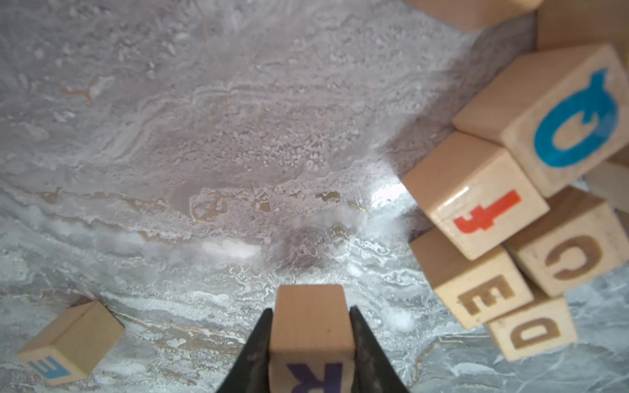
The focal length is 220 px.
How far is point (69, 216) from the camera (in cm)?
12.2
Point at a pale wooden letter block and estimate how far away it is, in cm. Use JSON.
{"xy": [311, 344], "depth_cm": 7.4}
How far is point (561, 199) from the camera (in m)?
0.080
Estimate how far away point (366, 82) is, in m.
0.088
